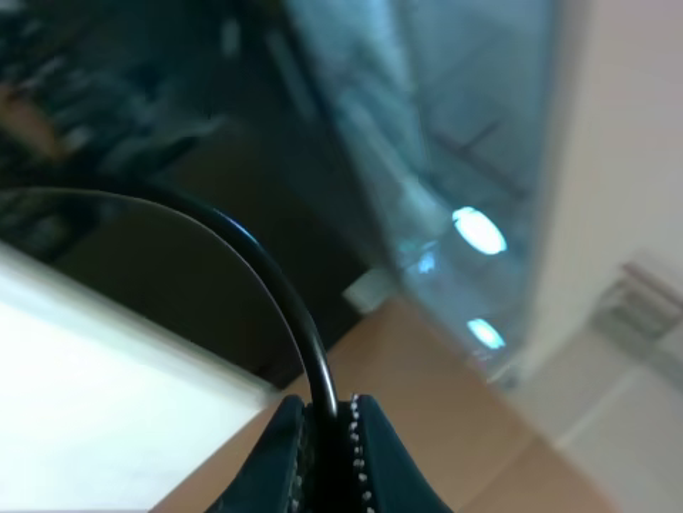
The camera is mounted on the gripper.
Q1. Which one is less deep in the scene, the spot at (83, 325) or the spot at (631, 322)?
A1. the spot at (83, 325)

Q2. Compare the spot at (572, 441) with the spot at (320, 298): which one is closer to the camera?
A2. the spot at (320, 298)

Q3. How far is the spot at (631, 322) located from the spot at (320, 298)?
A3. 2.81 meters

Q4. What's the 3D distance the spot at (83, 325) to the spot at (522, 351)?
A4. 2.42 meters

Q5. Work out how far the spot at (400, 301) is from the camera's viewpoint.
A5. 1.06 meters

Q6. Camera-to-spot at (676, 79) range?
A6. 1.29 meters

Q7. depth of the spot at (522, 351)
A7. 2.56 meters

